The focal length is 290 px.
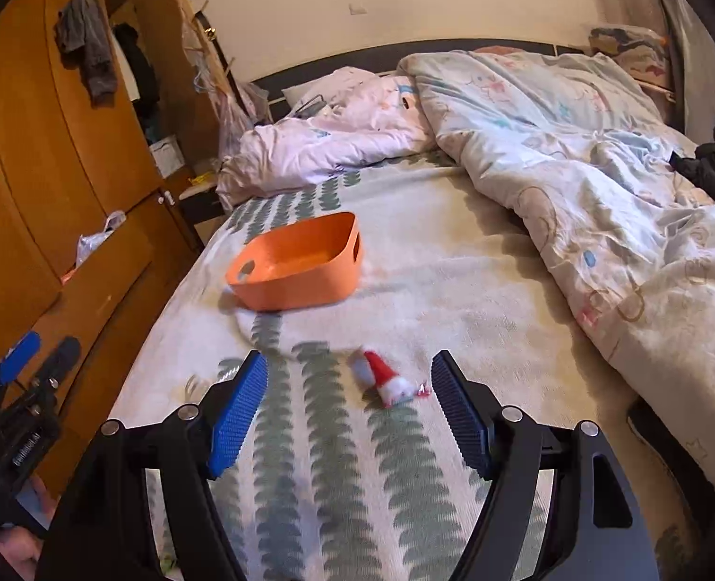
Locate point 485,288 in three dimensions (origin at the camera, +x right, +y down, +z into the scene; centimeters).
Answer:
(15.6, -0.1, 33.4)

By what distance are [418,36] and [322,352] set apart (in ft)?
5.247

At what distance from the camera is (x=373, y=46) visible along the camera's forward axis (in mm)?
1111

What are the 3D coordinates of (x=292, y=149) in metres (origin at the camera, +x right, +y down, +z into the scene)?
(-0.179, -0.392, 0.736)

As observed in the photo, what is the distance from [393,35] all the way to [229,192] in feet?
3.850

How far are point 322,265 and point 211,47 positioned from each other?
4.166 ft

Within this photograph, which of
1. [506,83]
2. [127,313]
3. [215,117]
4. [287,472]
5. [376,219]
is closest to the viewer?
[287,472]

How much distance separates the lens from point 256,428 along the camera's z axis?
27.7cm

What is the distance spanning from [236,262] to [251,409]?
0.384 metres

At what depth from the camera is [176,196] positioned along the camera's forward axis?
1378 millimetres

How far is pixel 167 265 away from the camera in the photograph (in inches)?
51.12

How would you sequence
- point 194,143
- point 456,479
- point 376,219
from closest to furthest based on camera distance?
point 456,479 < point 376,219 < point 194,143

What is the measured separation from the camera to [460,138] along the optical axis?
0.601 metres

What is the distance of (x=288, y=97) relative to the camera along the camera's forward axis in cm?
112.9

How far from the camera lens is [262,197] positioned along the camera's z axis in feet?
2.733

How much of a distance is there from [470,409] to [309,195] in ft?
2.396

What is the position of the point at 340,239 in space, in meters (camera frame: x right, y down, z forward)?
(-0.028, -0.082, 0.467)

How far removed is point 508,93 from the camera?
0.701 metres

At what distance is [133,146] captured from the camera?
3.268 feet

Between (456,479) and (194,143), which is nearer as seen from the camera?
(456,479)

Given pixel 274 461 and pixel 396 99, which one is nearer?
pixel 274 461

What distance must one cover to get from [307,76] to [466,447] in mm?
1629
